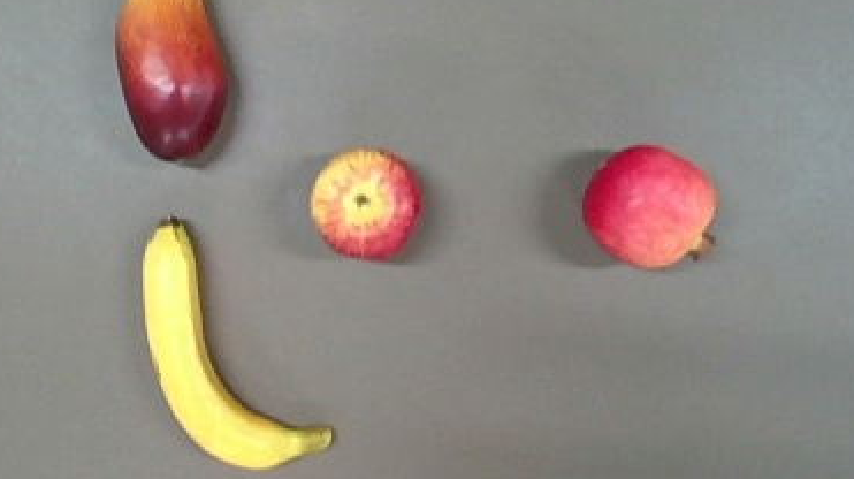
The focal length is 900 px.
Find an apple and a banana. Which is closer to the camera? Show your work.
Apple: at (367, 192), depth ~ 55.6 cm
Banana: at (245, 438), depth ~ 61.5 cm
Comparison: 55.6 < 61.5
Closer to the camera: apple
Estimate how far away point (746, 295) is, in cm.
61.4
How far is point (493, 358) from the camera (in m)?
0.631
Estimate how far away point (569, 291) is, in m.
0.621
